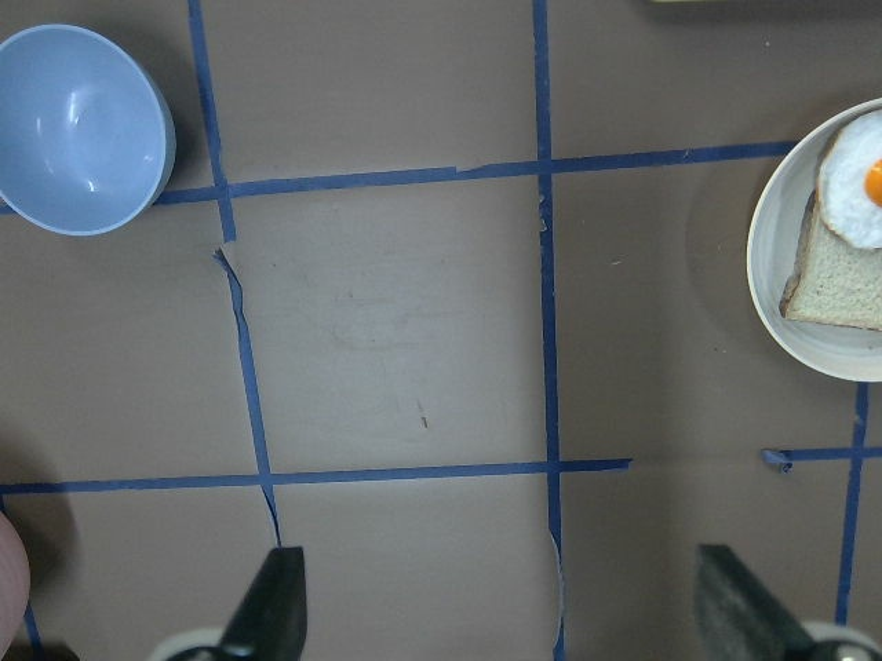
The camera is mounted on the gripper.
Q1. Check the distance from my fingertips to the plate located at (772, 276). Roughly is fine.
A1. Around 39 cm.

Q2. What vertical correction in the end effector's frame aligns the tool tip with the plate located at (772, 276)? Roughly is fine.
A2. Up: 6 cm.

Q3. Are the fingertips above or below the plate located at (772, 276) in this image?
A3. Below.

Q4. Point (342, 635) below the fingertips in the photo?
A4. Yes.

